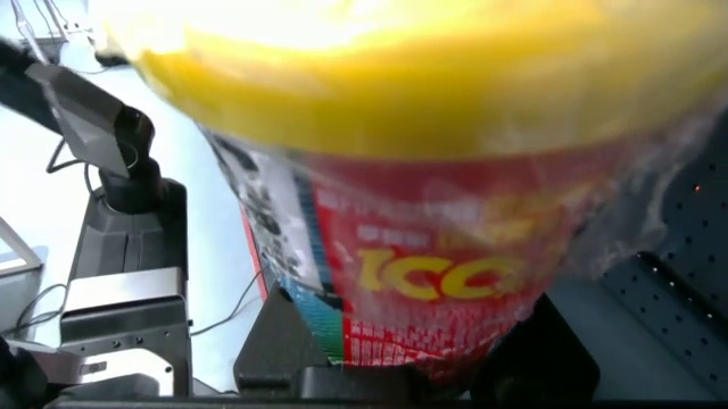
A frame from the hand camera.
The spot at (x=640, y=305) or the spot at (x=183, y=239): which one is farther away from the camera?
spot at (x=183, y=239)
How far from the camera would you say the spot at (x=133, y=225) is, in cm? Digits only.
57.8
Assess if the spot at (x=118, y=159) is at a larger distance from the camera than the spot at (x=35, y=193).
No.
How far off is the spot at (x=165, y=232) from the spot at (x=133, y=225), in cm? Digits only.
5.1
